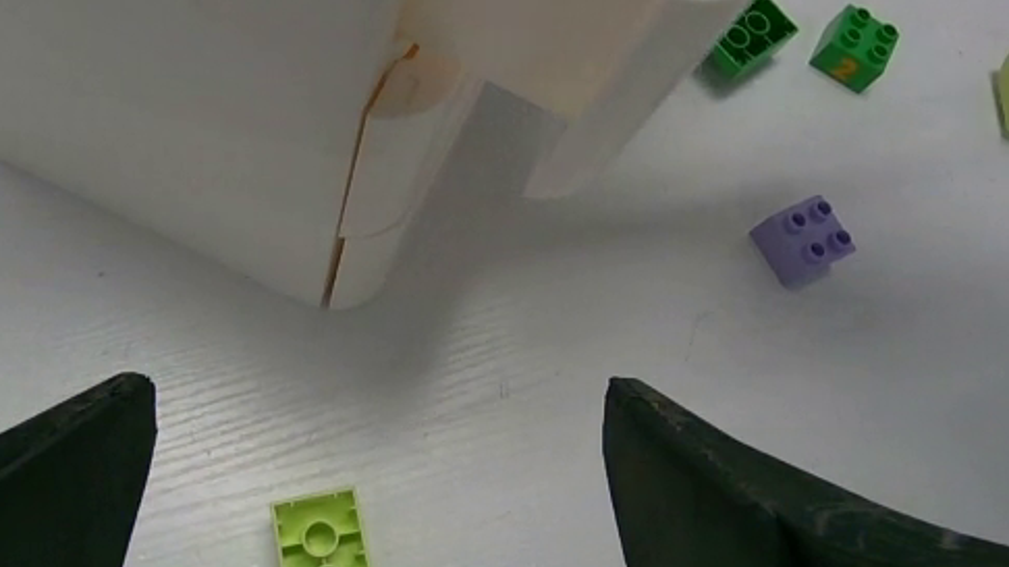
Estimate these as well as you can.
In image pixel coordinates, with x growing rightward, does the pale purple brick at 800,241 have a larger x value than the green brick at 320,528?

yes

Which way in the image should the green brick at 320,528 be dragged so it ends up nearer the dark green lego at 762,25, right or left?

right

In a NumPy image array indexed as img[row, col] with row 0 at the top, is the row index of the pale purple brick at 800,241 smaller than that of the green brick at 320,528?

yes

